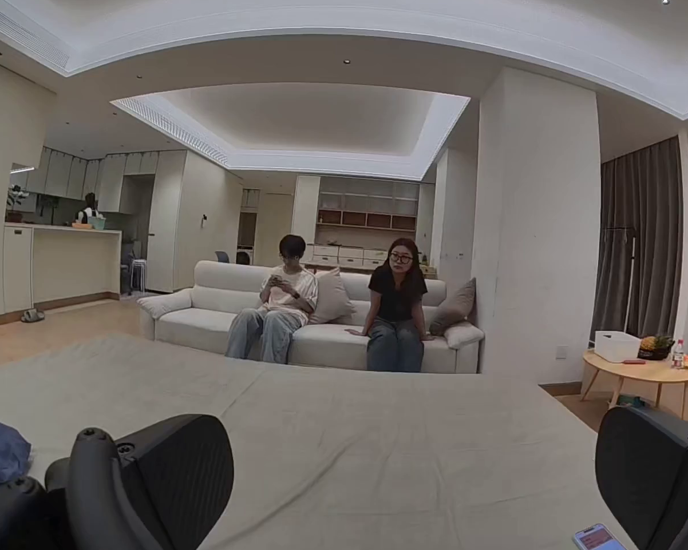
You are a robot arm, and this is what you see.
Q: Compute the norm of the vector from the surface at column 528, row 351 to the surface at column 212, row 222. Use metres. Format: JSON
A: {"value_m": 5.87}
Q: Can you tell if the surface at column 144, row 234 is closer to the camera than the surface at column 440, row 270? Format: JSON
A: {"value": false}
Q: What's the distance to the surface at column 212, row 222 from the camera position, in metres? Format: JSON
A: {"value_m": 6.10}
Q: The surface at column 259, row 317 vs the surface at column 445, row 460: is the first one nearer the camera? Format: JSON
A: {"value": false}
Q: What is the direct line distance between the surface at column 440, row 270 and the surface at column 144, row 234, in metres? Format: JSON
A: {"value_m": 5.17}
Q: Are the camera and the surface at column 552, row 236 separated by more than 1 m? Format: JSON
A: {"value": true}
